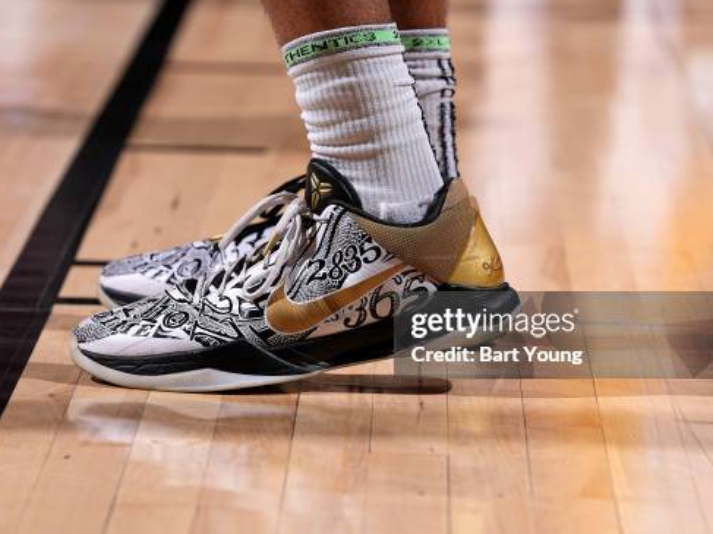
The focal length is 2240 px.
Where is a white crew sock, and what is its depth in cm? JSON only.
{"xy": [366, 117], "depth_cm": 151.0}
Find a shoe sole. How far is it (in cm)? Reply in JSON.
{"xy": [264, 360], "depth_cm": 154.6}
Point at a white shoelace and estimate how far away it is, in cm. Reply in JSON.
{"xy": [270, 250], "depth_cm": 156.6}
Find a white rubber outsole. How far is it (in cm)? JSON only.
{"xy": [182, 378], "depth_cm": 155.1}
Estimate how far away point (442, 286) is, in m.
1.548
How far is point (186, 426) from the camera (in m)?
1.506
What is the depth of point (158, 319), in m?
1.566
